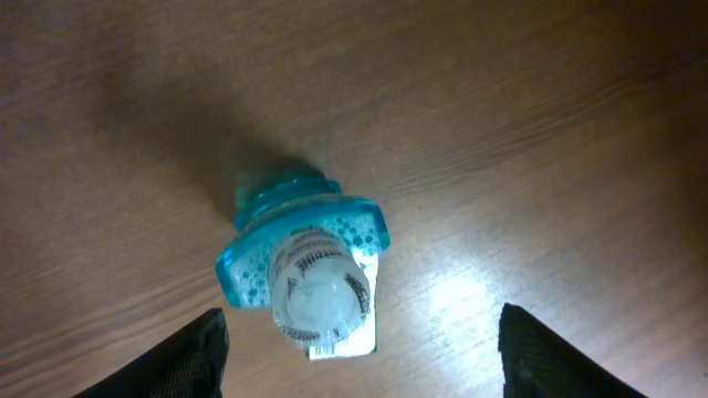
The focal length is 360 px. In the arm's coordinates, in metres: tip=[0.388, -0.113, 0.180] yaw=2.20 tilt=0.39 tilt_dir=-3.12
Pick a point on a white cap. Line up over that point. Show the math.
White cap: at (313, 290)
Spot straight below the gripper: (340, 310)
Gap right in the image ≈ -0.008 m
Gap up in the image ≈ 0.007 m
Image right, in the arm's axes = (cos(yaw), sin(yaw)) = (cos(2.20), sin(2.20)) = (-0.589, 0.808)
Image up, in the arm's axes = (-sin(yaw), cos(yaw)) = (-0.808, -0.589)
Move = gap right · image right + gap up · image up = -0.008 · (-0.589, 0.808) + 0.007 · (-0.808, -0.589) = (-0.001, -0.011) m
New position = tip + move = (0.388, -0.113) + (-0.001, -0.011) = (0.387, -0.124) m
Distance to move = √((-0.001)² + (-0.011)²) = 0.011 m
Already lined up (within 0.02 m)? 0.011 < 0.02, so yes
